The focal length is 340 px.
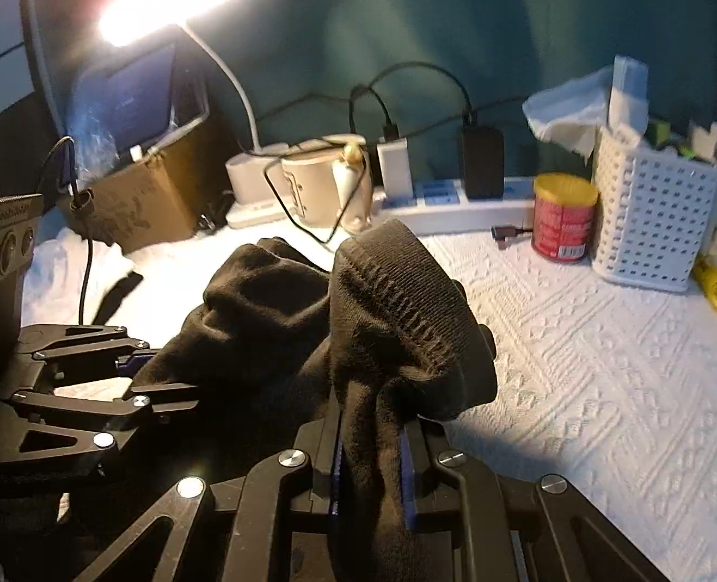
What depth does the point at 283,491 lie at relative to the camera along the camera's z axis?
0.066m

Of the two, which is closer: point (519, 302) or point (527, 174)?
point (519, 302)

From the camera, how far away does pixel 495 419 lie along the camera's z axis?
164 mm

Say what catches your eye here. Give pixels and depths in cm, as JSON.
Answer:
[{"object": "garment", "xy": [394, 298], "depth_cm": 9.7}, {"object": "white perforated basket", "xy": [651, 223], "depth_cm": 17.2}, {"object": "red tin", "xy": [564, 217], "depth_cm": 22.4}, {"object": "cardboard box", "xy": [133, 196], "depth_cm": 36.4}]

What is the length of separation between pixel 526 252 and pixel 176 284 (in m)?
0.359

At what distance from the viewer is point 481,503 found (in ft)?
0.190

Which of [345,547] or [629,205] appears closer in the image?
[345,547]

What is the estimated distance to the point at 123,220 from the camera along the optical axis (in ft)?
1.293

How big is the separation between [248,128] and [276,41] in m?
0.133

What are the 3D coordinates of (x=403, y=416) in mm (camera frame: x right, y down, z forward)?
(13, 38, 95)

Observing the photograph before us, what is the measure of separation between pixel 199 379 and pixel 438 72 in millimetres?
309

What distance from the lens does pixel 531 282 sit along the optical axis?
24.0 cm

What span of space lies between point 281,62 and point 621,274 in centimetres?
41.2

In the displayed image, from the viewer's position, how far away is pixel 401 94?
29.2cm

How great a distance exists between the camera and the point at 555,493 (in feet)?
0.188

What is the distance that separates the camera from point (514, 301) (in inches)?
9.05

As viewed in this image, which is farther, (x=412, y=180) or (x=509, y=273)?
(x=412, y=180)

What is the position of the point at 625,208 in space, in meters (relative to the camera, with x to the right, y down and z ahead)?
(0.190, -0.062, 0.180)
